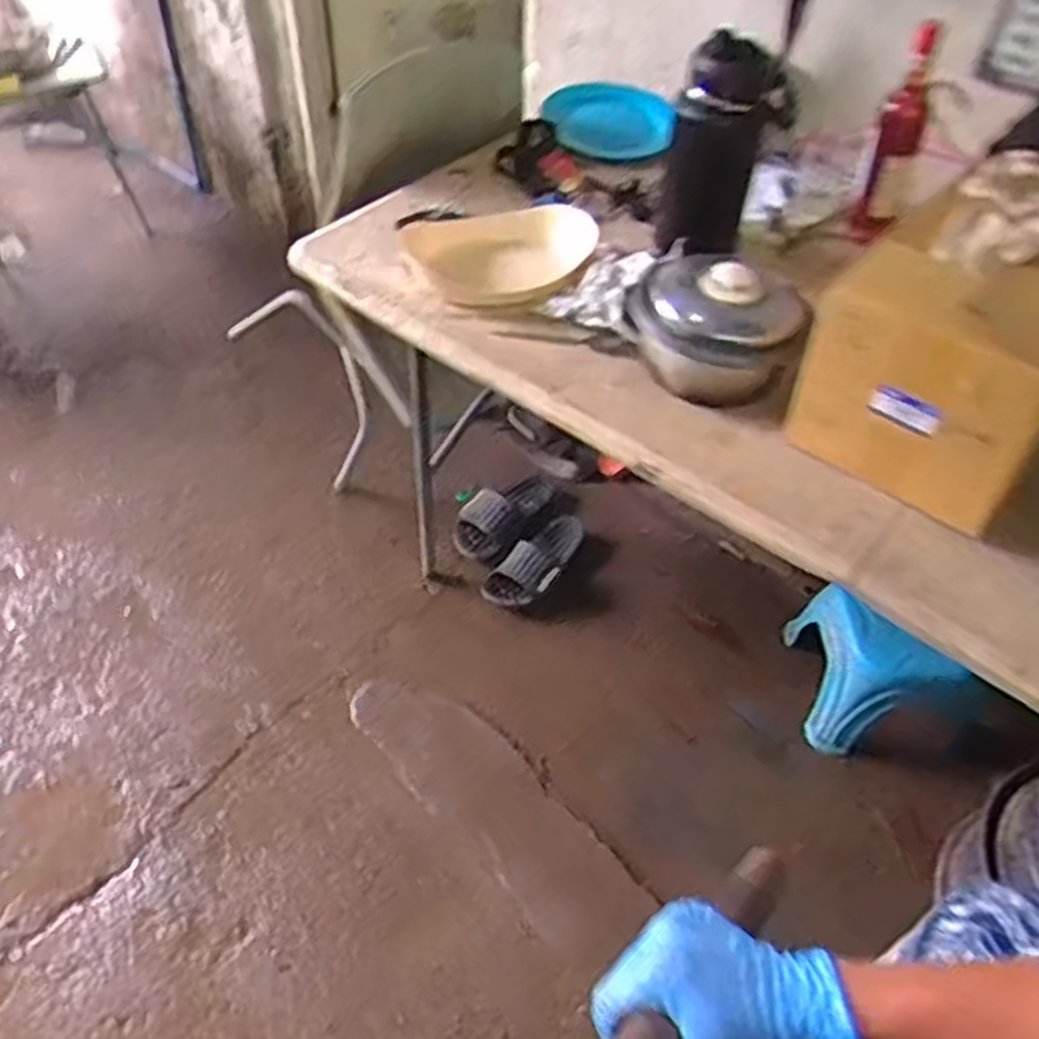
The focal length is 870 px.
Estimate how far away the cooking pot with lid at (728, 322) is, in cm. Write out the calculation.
Edges: (625, 311), (810, 311)
Actual size: about 23.5 cm
Size in the image = 810 - 625 = 185 px
Depth = focal length * actual size / size in the image = 870 * 23.5 / 185 = 110.5 cm
